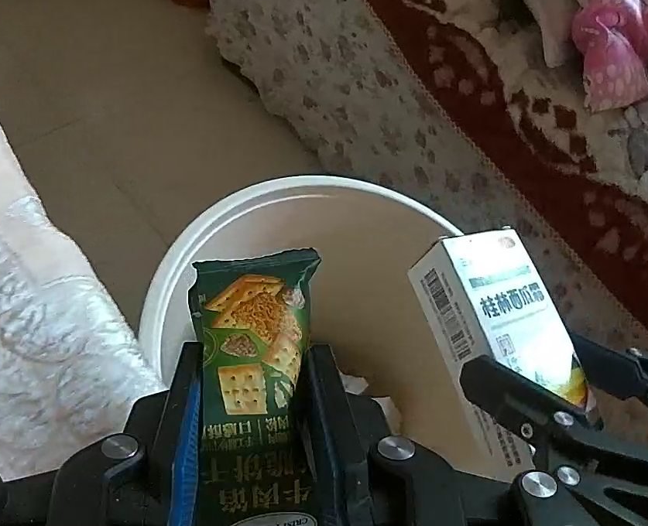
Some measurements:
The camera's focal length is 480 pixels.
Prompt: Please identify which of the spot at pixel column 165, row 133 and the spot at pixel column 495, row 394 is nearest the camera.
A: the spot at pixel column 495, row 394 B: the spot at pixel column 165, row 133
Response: A: the spot at pixel column 495, row 394

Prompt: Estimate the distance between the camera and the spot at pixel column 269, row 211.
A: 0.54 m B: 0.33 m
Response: B: 0.33 m

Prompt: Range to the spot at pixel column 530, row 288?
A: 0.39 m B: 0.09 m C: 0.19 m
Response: C: 0.19 m

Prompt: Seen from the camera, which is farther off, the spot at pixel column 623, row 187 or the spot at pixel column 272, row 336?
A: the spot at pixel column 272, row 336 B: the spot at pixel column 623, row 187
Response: B: the spot at pixel column 623, row 187

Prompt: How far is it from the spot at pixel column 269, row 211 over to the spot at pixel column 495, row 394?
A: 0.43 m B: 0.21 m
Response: B: 0.21 m

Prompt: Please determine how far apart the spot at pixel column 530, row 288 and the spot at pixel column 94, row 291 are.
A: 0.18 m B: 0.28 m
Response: A: 0.18 m

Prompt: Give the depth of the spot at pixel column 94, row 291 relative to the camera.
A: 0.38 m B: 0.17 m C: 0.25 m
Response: B: 0.17 m

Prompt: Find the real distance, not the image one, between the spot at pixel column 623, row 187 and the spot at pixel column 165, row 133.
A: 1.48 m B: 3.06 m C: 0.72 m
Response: C: 0.72 m

